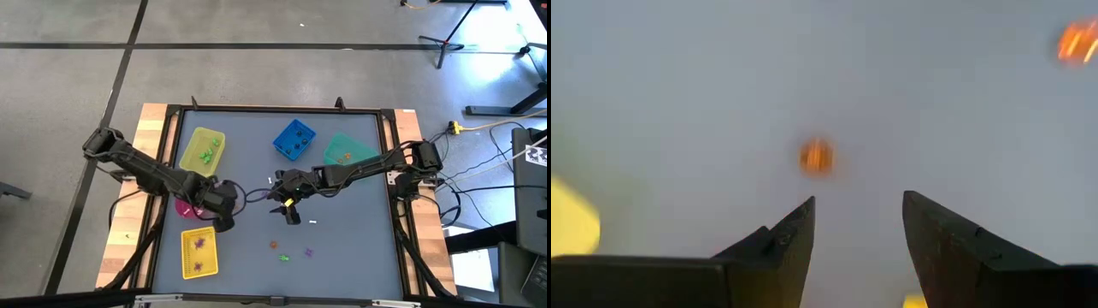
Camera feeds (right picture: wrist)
What's the z-distance of the blurred pumpkin near [817, 155] from the camera? Answer: 18.4 cm
Edge to edge, how wide is the blurred pumpkin near [817, 155]? Answer: 2.4 cm
